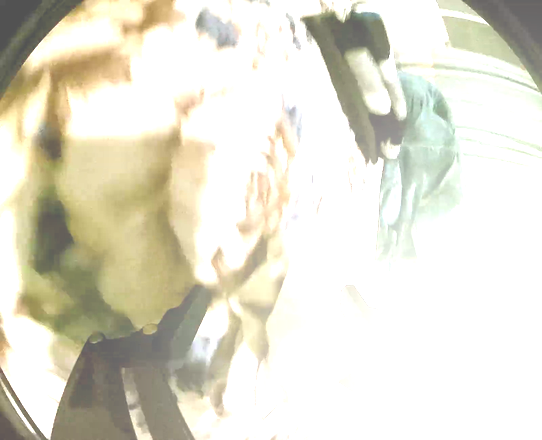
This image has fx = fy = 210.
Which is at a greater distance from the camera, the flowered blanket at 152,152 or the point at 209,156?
The point at 209,156 is the more distant one.
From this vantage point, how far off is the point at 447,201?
The depth is 59.2cm.
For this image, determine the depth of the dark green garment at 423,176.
Approximately 54.8cm.
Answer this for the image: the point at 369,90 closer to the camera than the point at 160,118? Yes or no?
no
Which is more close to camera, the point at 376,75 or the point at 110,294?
It looks like the point at 110,294 is nearer.
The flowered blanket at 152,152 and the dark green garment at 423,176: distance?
My estimate is 74.6cm.
